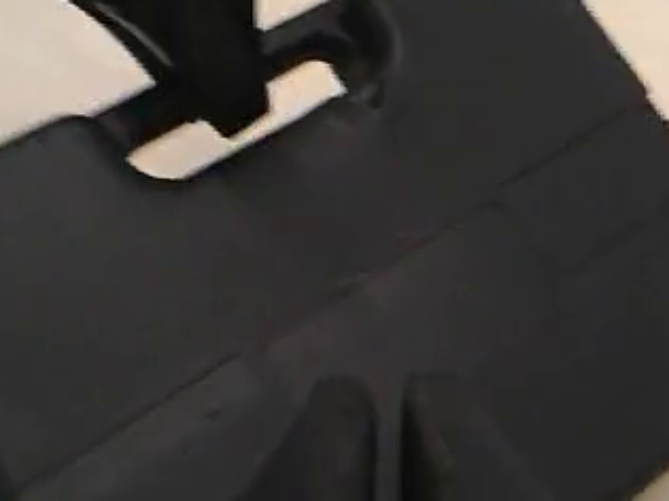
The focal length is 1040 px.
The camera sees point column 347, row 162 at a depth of 13.6in.
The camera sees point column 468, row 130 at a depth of 14.2in.
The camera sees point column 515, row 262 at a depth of 13.9in.
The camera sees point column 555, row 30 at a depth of 15.0in.
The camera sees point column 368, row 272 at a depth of 13.3in.
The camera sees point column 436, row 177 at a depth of 13.9in.
